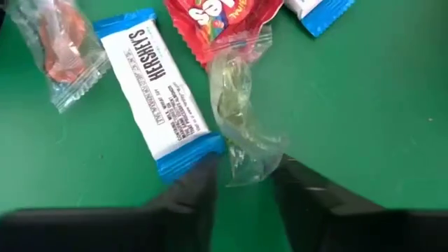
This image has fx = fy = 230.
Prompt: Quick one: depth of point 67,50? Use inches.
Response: 4.7 in from the camera.

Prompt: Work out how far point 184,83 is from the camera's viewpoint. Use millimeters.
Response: Roughly 113 mm from the viewpoint.

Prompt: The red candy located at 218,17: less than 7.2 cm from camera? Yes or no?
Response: no

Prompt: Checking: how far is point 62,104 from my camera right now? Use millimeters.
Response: Looks like 122 mm.

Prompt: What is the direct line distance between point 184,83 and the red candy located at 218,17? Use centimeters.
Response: Roughly 3.8 cm.

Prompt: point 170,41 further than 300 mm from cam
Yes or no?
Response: no

